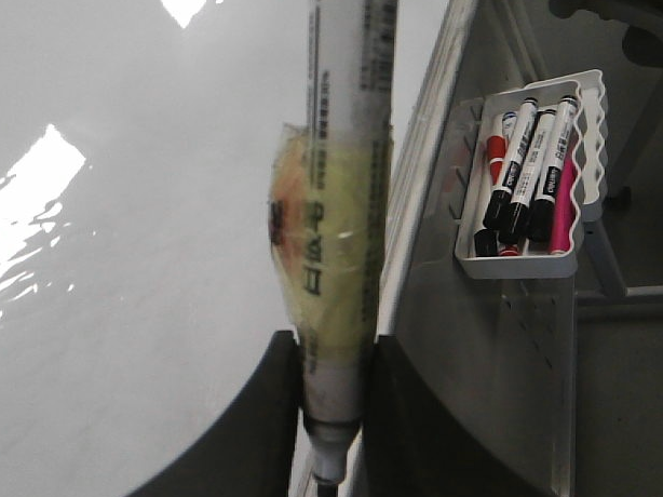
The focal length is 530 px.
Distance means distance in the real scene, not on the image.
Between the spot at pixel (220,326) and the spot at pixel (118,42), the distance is 14 centimetres.
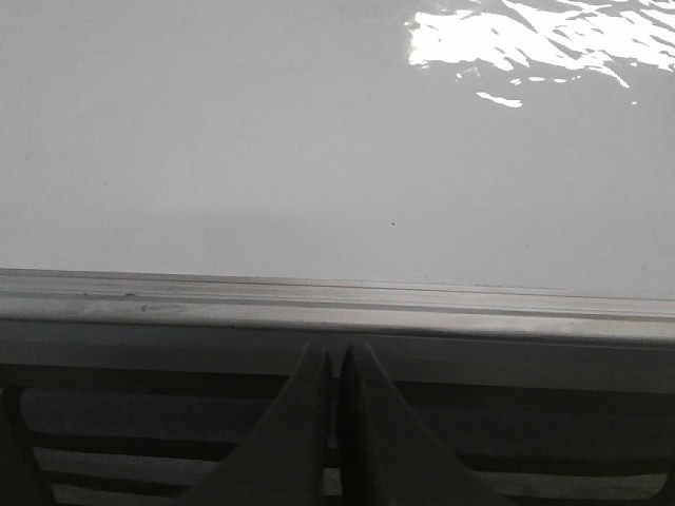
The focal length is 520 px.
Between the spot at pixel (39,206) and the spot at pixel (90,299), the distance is 6 centimetres.
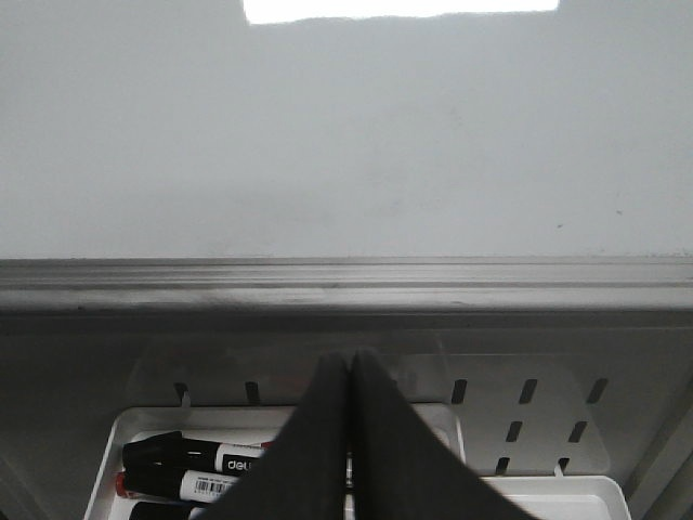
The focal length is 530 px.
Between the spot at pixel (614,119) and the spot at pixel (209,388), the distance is 25 centimetres.
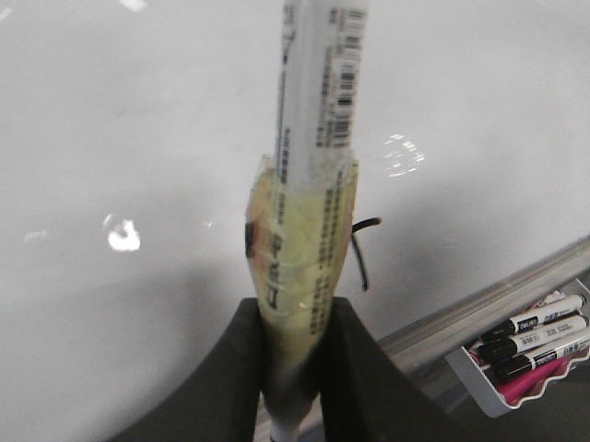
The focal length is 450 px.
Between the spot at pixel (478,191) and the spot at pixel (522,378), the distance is 26 centimetres.
